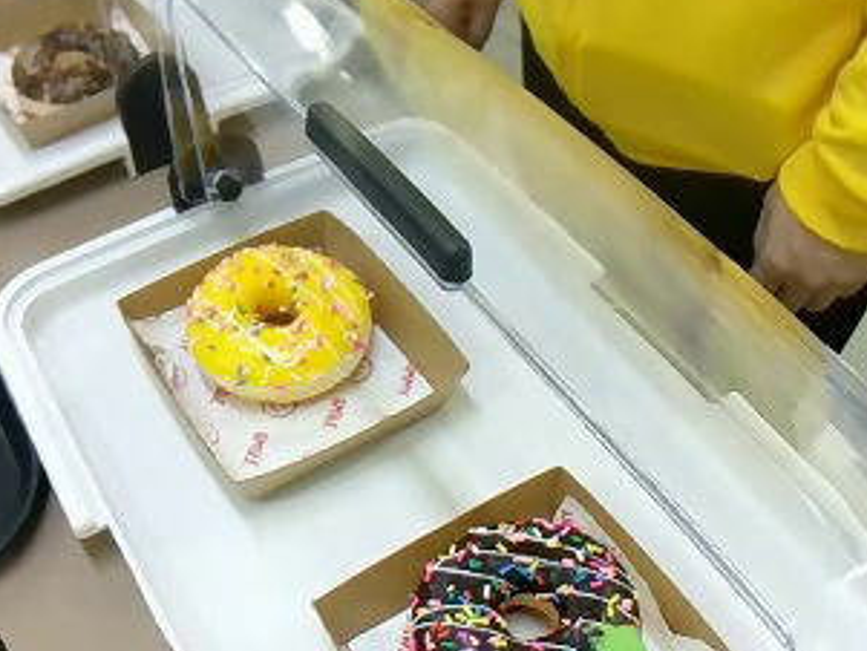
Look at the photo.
width of the yellow donut in scene (millimeters) = 91
distance between the brown cardboard holder seen at column 318, row 231 and the white display tray seen at column 228, row 566 (millimeters) = 202
